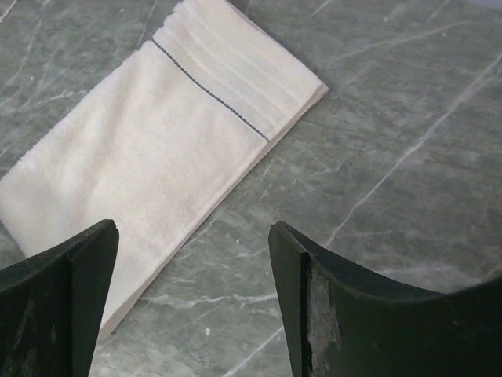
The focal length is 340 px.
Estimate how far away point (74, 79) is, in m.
0.355
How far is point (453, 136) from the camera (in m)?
0.269
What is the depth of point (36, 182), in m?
0.304
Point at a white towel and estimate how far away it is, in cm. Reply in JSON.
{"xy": [149, 152], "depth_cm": 29.6}
